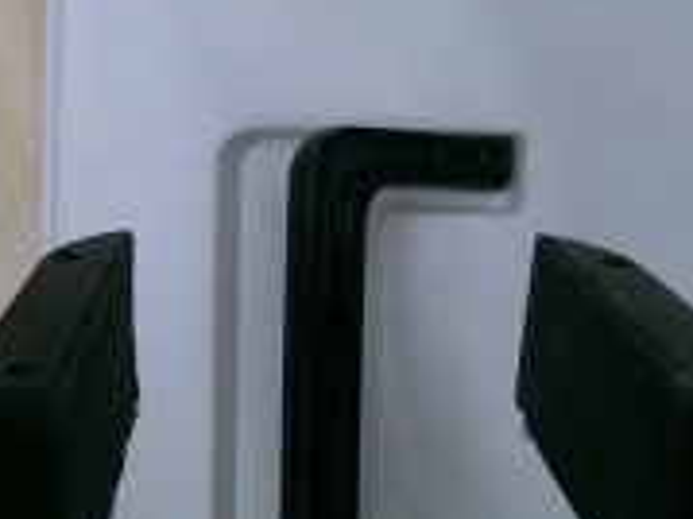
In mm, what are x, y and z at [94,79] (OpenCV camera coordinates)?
(-49, -35, 160)

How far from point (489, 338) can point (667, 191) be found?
45 millimetres

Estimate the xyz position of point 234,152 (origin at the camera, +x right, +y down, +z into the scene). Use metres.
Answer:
(-0.022, -0.021, 0.163)

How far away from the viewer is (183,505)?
0.551 ft

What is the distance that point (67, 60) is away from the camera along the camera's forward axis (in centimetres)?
15.9

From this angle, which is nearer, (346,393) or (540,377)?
(540,377)

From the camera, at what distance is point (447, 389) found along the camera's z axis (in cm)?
16.8

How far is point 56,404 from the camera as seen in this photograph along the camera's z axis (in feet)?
0.223

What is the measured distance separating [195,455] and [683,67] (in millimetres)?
122

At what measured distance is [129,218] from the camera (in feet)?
0.534

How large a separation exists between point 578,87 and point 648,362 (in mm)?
101

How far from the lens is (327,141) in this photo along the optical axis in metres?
0.150

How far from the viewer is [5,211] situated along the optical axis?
184mm

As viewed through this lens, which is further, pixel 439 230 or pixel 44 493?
pixel 439 230

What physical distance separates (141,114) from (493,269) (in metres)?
0.075

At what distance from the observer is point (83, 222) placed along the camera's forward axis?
0.532 feet

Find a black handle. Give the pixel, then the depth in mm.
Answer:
(327,408), 153 mm
